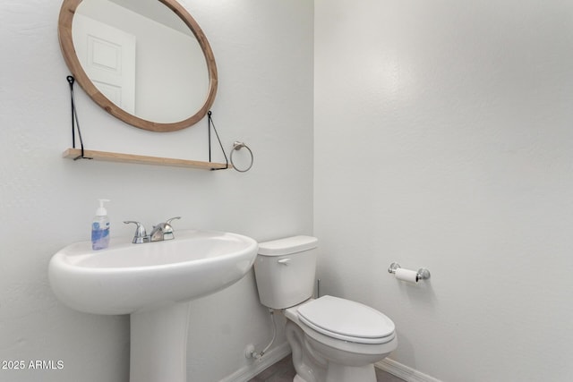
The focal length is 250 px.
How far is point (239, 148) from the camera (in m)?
1.324
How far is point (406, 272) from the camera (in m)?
1.294
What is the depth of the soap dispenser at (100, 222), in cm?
81.1
